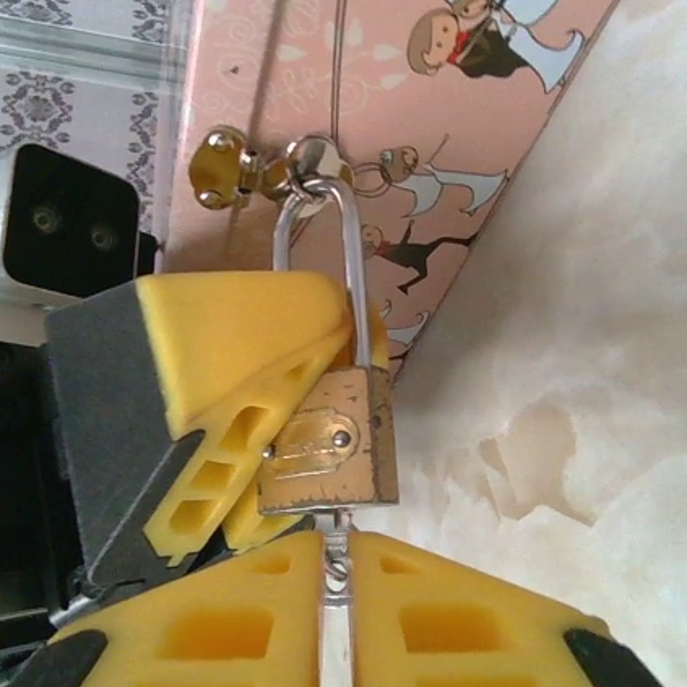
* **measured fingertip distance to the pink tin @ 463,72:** 10.4 cm
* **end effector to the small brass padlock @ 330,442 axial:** 2.9 cm
